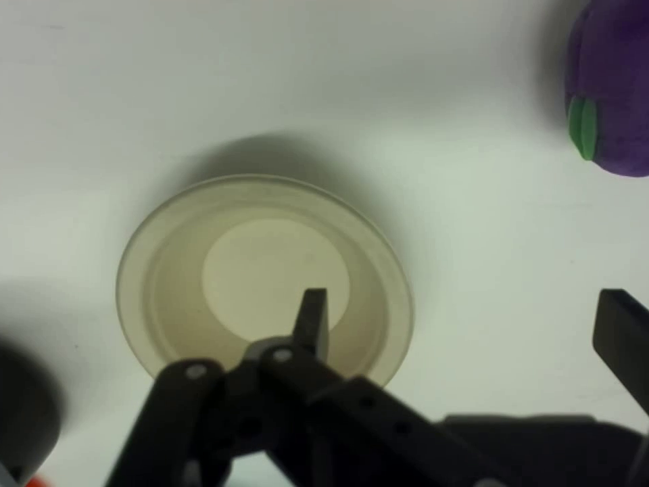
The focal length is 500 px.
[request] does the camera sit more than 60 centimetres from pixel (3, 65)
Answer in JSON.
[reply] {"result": false}
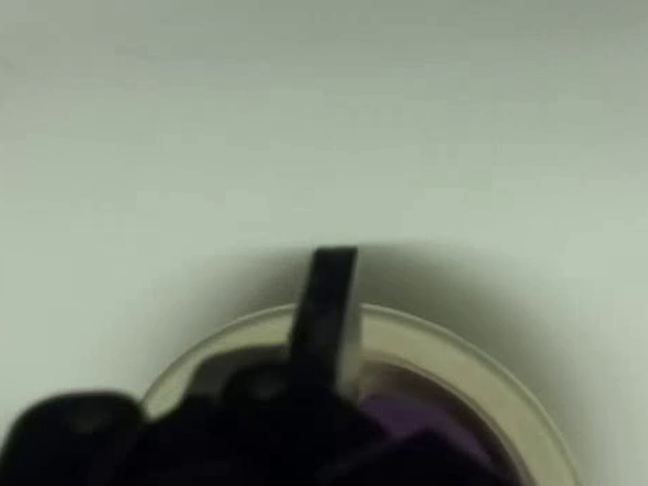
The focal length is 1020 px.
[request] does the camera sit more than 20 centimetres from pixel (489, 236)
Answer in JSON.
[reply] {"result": true}
